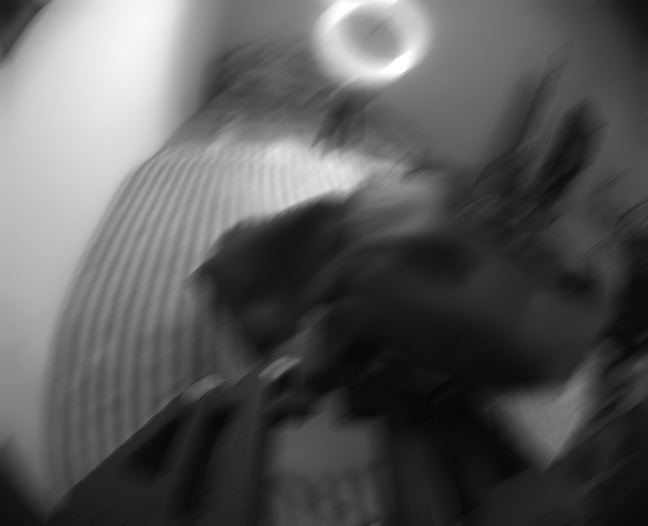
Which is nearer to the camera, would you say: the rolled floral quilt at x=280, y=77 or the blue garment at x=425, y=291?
The blue garment.
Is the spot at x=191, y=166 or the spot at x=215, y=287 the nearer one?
The spot at x=215, y=287.
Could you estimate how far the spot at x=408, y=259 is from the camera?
About 101 millimeters.
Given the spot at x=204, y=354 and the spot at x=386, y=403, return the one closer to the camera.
The spot at x=386, y=403.
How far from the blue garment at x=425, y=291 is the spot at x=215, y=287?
About 123 millimeters.
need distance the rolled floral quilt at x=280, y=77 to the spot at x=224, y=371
About 1062 millimeters.
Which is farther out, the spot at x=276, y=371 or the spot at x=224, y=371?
The spot at x=224, y=371.
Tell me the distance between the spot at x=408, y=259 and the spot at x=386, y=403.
About 60 millimeters.
